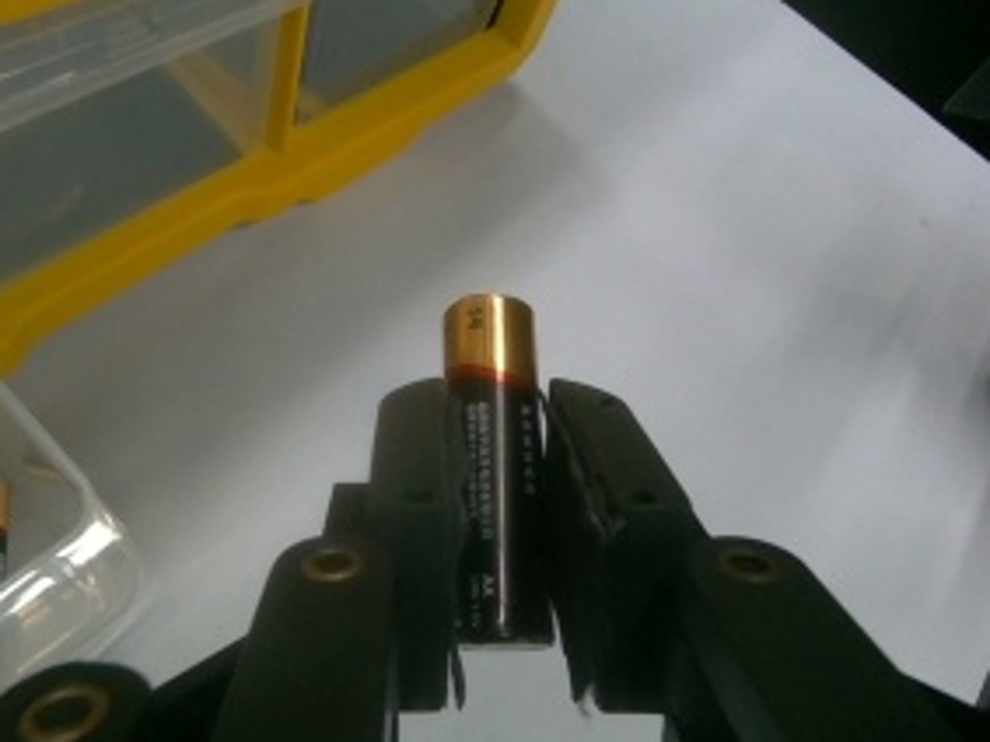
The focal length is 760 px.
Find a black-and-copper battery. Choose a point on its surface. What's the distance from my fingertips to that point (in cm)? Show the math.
Where the fingertips would meet: at (488, 450), depth ≈ 11.4 cm
Black-and-copper battery: at (501, 617), depth ≈ 8.5 cm
Forward = object depth - fingertip depth = 8.5 - 11.4 = -2.9 cm
Right of the fingertips ≈ -0.1 cm
Down from the fingertips ≈ 1.7 cm
Straight-line distance = √(forward² + right² + down²) = √((-2.9)² + (-0.1)² + 1.7²) = 3.4 cm
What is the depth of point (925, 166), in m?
0.395
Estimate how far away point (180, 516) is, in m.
0.216
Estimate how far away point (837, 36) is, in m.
0.471
